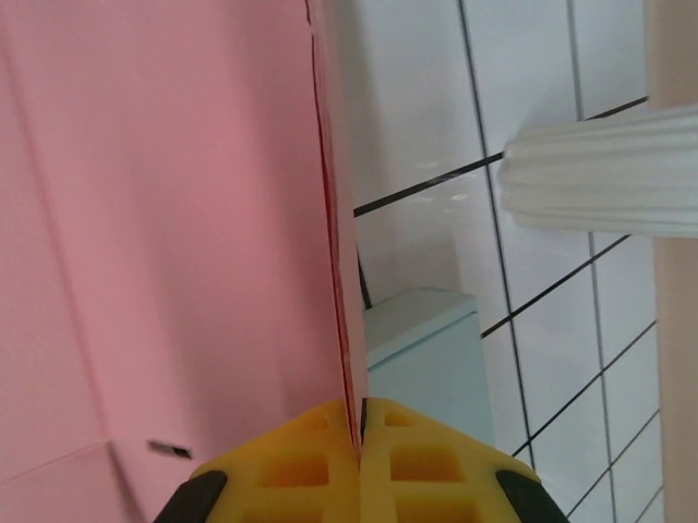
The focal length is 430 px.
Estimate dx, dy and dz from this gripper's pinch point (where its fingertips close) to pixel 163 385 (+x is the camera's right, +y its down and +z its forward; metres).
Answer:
(-0.066, 0.007, 0.054)

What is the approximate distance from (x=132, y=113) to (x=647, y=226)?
8.56 inches

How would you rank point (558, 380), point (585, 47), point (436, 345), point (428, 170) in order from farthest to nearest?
point (558, 380) > point (585, 47) > point (428, 170) > point (436, 345)

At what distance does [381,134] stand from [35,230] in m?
0.142

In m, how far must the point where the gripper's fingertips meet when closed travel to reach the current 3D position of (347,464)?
0.029

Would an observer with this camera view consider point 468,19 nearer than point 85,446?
No

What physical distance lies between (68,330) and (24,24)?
0.306ft

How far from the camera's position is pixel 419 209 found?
22.1cm

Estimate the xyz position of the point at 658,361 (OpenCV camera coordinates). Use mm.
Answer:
(301, 92, 414)

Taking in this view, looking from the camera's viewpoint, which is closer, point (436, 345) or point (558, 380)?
point (436, 345)

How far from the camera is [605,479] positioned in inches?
14.94

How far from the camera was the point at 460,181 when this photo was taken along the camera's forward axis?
235 millimetres

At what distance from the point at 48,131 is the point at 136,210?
35 mm

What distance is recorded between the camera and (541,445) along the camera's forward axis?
1.027ft

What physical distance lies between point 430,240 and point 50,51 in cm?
17.3

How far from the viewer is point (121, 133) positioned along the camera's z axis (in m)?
0.137

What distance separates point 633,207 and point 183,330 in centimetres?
19.8

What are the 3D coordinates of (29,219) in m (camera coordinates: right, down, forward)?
(-0.099, -0.014, 0.132)

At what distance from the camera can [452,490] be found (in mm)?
58

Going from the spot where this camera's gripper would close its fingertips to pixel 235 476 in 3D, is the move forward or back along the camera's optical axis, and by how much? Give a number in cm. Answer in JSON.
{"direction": "back", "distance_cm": 3.1}

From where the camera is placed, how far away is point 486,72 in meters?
0.236

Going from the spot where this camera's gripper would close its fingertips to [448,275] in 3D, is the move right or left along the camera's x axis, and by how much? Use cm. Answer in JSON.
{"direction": "right", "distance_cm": 5.3}

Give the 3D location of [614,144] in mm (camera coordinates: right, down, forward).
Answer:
(122, -56, 197)

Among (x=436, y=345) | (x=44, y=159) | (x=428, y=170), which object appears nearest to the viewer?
(x=44, y=159)

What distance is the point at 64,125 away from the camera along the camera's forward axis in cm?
13.3

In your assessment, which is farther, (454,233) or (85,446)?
(454,233)

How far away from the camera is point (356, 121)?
0.193 meters
